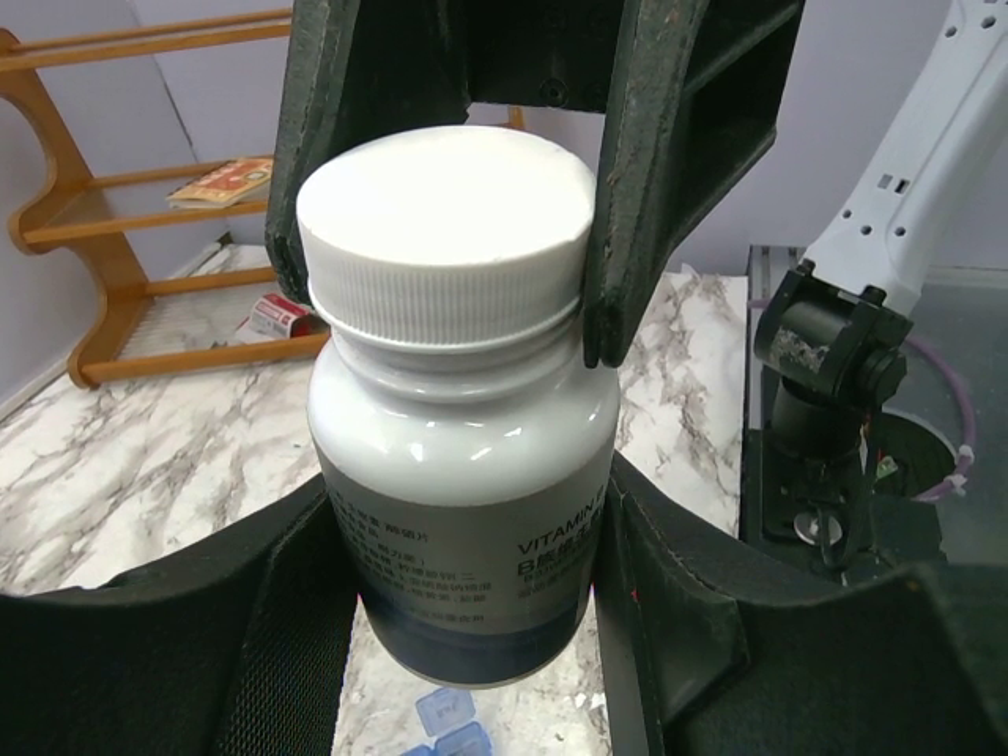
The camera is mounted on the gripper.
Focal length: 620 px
At its longest, the white-capped bottle measures roughly 98 mm.
The width across the white-capped bottle works out to 46 mm.
The white cap sits 70 mm from the camera.
The white cap has a width of 33 mm.
Relative to the camera, the white-capped bottle sits at a depth of 82 mm.
A string stretched from the white-capped bottle at <463, 421> to the white cap at <446, 232> would measure 25 mm.
